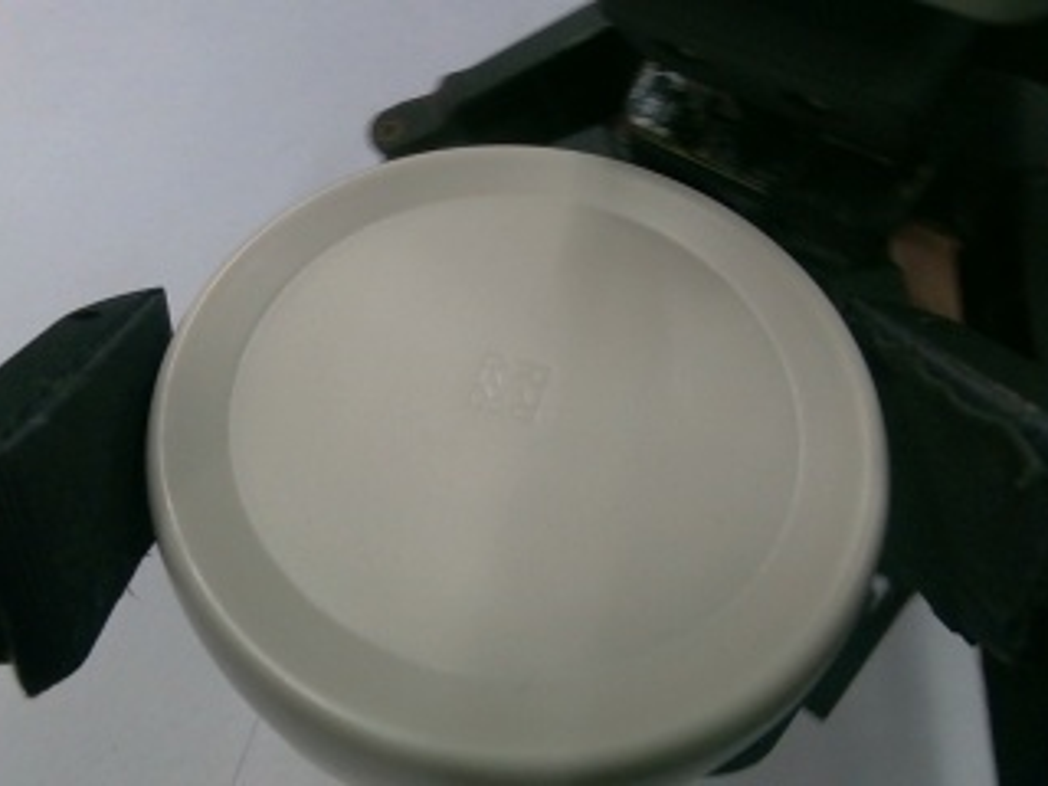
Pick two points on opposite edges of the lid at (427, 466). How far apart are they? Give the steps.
Actual span ≈ 7.6 cm
Edges: (152, 466), (885, 466)
Span in pixels = 885 − 152 = 733 px
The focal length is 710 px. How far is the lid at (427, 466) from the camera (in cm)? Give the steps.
Distance from the camera = focal length × actual span / span in pixels = 710 × 7.6 / 733 = 7.4 cm
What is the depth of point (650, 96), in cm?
11.8
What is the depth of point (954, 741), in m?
0.198
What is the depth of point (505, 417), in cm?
7.8
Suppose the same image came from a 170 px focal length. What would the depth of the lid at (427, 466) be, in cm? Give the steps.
Distance from the camera = focal length × actual span / span in pixels = 170 × 7.6 / 733 = 1.8 cm
